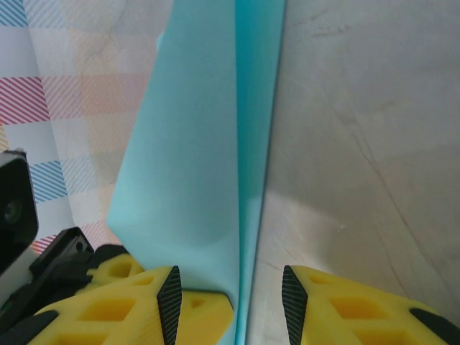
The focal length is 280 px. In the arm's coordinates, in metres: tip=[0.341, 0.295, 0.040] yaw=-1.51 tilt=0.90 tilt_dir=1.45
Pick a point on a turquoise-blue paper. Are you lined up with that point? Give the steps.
Turquoise-blue paper: pixel (208, 186)
Spot straight below the gripper: (286, 249)
Offset right in the image ≈ -0.023 m
Offset up in the image ≈ 0.024 m
Image right, in the arm's axes = (cos(yaw), sin(yaw)) = (cos(-1.51), sin(-1.51)) = (0.061, -0.998)
Image up, in the arm's axes = (-sin(yaw), cos(yaw)) = (0.998, 0.061)
Move = offset right × image right + offset up × image up = -0.023 × (0.061, -0.998) + 0.024 × (0.998, 0.061) = (0.023, 0.024) m
New position = tip + move = (0.341, 0.295) + (0.023, 0.024) = (0.364, 0.319) m
Length of the move = √(0.023² + 0.024²) = 0.033 m
Lined up (within 0.02 m)? 0.033 ≥ 0.02, so no
